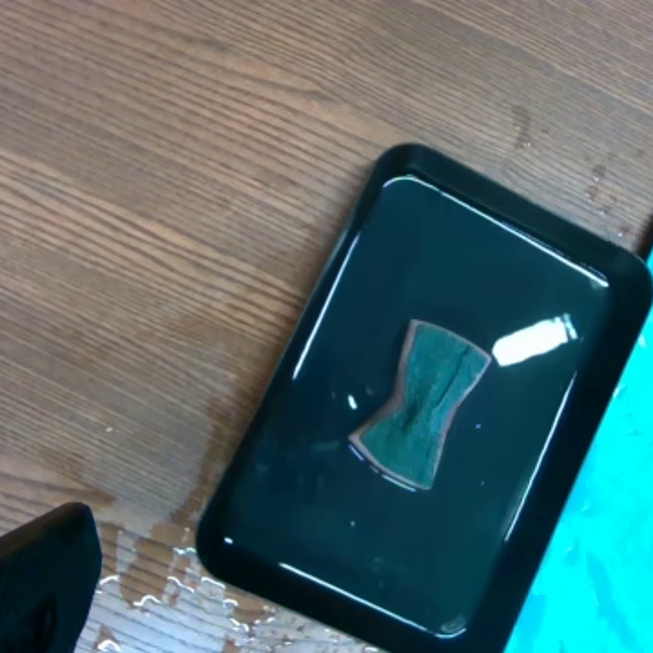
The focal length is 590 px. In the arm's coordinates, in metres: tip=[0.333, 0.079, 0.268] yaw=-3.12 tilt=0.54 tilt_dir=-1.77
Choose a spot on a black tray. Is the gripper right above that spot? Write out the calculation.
Black tray: pixel (329, 452)
Where the gripper would land: (325, 414)
Gap right in the picture: about 0.003 m
Gap up in the picture: about -0.023 m
Picture right, in the arm's axes = (cos(yaw), sin(yaw)) = (cos(-3.12), sin(-3.12)) = (-1.000, -0.022)
Picture up, in the arm's axes = (-sin(yaw), cos(yaw)) = (0.022, -1.000)
Move = gap right * picture right + gap up * picture up = 0.003 * (-1.000, -0.022) + (-0.023) * (0.022, -1.000) = (-0.004, 0.023) m
Target = tip + move = (0.333, 0.079) + (-0.004, 0.023) = (0.329, 0.102) m
Distance to move = sqrt((-0.004)^2 + 0.023^2) = 0.023 m
Lined up (within 0.02 m)? 0.023 >= 0.02, so no
